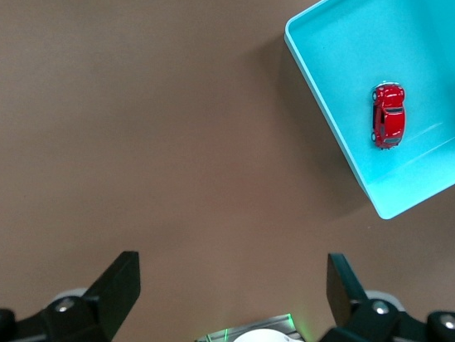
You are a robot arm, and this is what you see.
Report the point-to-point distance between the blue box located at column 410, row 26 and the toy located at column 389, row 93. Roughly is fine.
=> about 11 cm
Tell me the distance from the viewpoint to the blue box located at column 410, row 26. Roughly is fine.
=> about 50 cm
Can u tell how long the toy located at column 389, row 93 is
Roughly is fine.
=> about 11 cm
